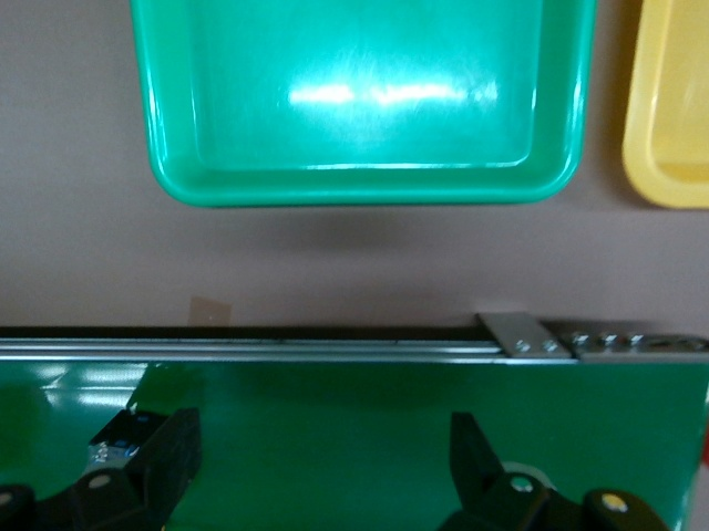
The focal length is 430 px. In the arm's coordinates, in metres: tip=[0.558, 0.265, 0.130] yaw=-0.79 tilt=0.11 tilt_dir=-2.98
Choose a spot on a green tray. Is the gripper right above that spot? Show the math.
Green tray: at (306, 102)
Spot straight below the gripper: (344, 348)
Gap right in the image ≈ -0.026 m
Gap up in the image ≈ 0.138 m
Image right, in the arm's axes = (cos(yaw), sin(yaw)) = (cos(-0.79), sin(-0.79)) = (0.704, -0.710)
Image up, in the arm's axes = (-sin(yaw), cos(yaw)) = (0.710, 0.704)
Move = gap right · image right + gap up · image up = -0.026 · (0.704, -0.710) + 0.138 · (0.710, 0.704) = (0.080, 0.116) m
Goal = tip + move = (0.558, 0.265) + (0.080, 0.116) = (0.638, 0.381) m
Distance to move = √(0.080² + 0.116²) = 0.141 m
Lined up (within 0.02 m)? 0.141 ≥ 0.02, so no
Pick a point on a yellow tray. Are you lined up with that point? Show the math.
Yellow tray: at (666, 146)
Spot straight below the gripper: (344, 348)
Gap right in the image ≈ 0.194 m
Gap up in the image ≈ 0.109 m
Image right, in the arm's axes = (cos(yaw), sin(yaw)) = (cos(-0.79), sin(-0.79)) = (0.704, -0.710)
Image up, in the arm's axes = (-sin(yaw), cos(yaw)) = (0.710, 0.704)
Move = gap right · image right + gap up · image up = 0.194 · (0.704, -0.710) + 0.109 · (0.710, 0.704) = (0.214, -0.061) m
Goal = tip + move = (0.558, 0.265) + (0.214, -0.061) = (0.772, 0.204) m
Distance to move = √(0.214² + (-0.061)²) = 0.223 m
Lined up (within 0.02 m)? 0.223 ≥ 0.02, so no
